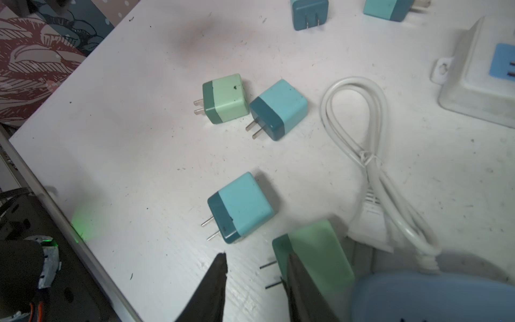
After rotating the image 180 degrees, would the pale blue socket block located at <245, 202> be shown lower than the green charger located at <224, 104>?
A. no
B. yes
A. no
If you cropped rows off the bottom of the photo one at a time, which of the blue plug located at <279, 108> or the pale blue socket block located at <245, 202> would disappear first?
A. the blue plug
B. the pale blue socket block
B. the pale blue socket block
